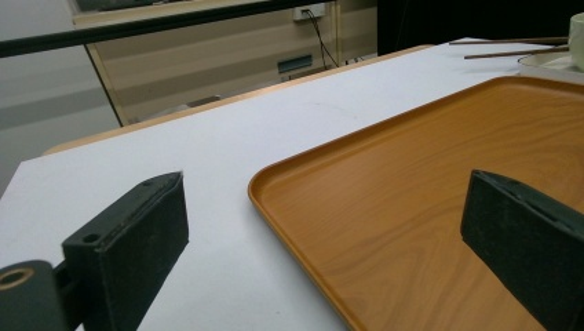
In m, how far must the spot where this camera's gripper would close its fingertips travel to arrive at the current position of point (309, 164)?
0.153

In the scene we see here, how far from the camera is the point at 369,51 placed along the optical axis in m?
1.745

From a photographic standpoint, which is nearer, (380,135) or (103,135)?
(380,135)

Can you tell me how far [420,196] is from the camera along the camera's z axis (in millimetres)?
214

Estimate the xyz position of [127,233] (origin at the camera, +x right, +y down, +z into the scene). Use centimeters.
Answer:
(-3.4, 1.4, 6.2)

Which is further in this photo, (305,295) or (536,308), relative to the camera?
(305,295)

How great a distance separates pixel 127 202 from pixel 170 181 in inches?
0.55

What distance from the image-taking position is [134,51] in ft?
3.958

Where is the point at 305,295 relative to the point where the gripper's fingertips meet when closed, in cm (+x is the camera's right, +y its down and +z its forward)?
(-0.3, 6.4, 4.8)

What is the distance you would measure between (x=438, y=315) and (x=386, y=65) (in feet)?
1.533

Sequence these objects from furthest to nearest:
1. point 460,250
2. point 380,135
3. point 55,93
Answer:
point 55,93, point 380,135, point 460,250

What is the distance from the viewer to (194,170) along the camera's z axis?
0.945 feet

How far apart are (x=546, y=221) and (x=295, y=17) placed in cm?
157.0

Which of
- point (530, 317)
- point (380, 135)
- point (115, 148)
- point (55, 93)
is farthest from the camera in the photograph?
point (55, 93)

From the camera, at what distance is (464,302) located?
0.471 ft

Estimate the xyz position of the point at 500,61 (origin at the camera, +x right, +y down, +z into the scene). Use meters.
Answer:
(0.338, -0.167, 0.477)

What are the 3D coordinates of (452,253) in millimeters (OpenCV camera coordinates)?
(92, 50, 169)

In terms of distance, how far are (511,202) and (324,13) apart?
1646 mm

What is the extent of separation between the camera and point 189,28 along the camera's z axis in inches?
49.74

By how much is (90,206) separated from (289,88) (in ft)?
1.031

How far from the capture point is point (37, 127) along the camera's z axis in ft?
3.685

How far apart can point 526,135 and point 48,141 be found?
1.466 metres

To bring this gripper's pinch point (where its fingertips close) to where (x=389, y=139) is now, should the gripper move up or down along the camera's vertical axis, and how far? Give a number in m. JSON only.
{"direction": "up", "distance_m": 0.031}

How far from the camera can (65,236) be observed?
223 millimetres

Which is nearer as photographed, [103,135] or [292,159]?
[292,159]

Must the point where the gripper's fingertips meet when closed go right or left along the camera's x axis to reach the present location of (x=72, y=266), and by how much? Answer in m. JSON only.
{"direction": "left", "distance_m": 0.052}

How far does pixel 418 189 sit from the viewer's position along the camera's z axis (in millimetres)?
221
